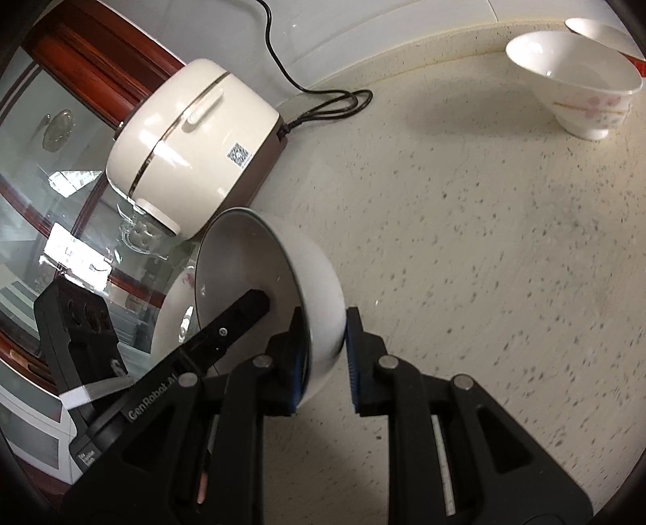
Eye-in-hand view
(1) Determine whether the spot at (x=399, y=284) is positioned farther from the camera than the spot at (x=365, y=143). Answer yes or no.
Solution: no
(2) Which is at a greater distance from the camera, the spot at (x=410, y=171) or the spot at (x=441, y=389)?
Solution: spot at (x=410, y=171)
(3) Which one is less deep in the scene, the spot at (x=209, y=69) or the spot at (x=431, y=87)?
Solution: spot at (x=431, y=87)
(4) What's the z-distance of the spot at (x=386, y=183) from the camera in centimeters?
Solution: 17.7
